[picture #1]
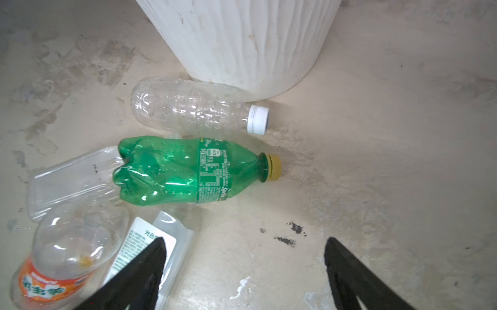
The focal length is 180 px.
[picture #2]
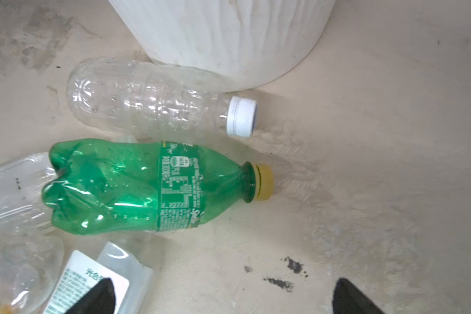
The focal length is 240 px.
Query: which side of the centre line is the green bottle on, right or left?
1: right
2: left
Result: 2
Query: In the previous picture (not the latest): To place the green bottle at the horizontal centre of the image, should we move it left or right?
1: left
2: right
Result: 2
